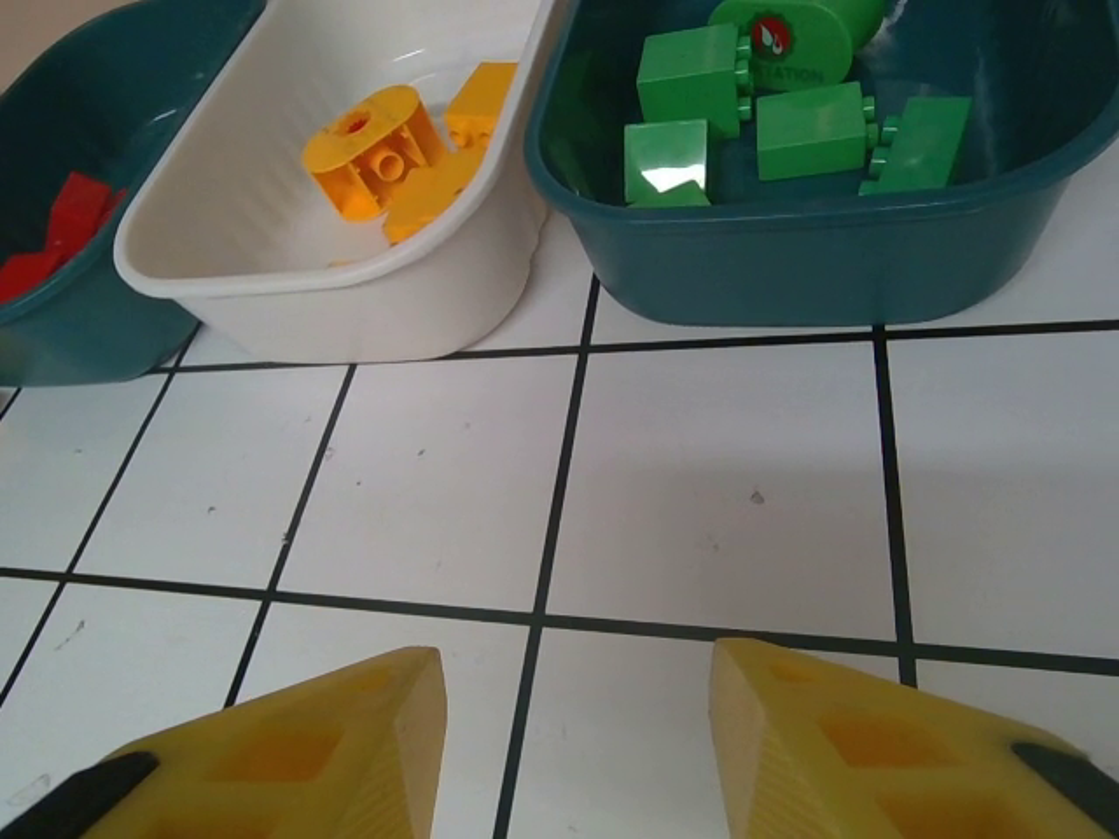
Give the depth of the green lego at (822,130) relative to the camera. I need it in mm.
Close to 252mm.
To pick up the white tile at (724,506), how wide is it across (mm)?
I'd put it at 94mm.
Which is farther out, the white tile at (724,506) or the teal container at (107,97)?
Looks like the teal container.
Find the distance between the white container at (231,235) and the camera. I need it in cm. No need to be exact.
Looks like 31cm.
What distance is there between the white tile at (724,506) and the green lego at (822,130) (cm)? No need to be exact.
Around 15cm, point to point.
